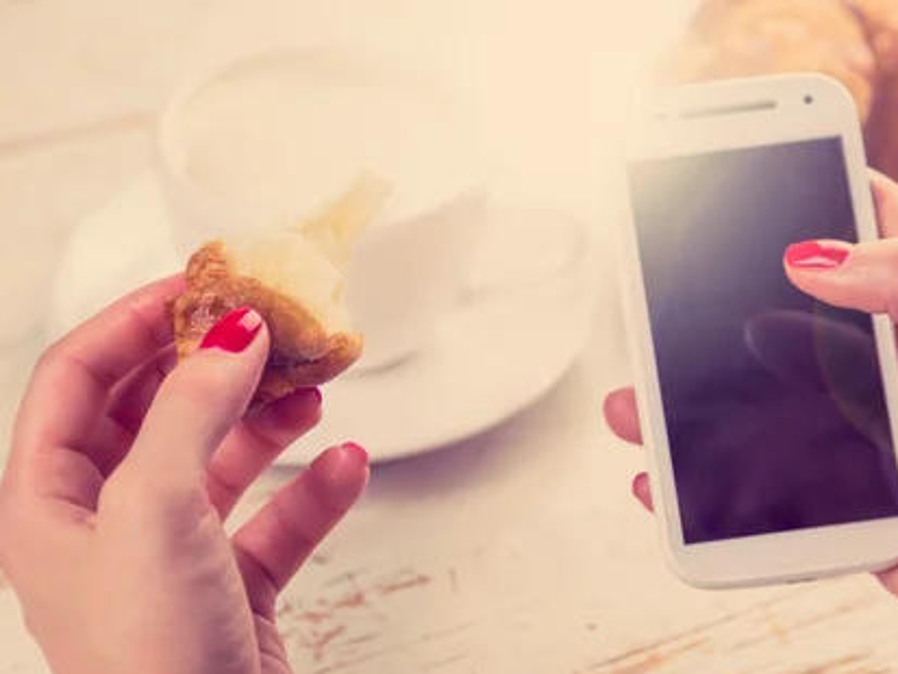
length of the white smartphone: 142 millimetres
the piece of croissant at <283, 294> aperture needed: 43 millimetres
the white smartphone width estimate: 72 millimetres
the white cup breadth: 97 millimetres
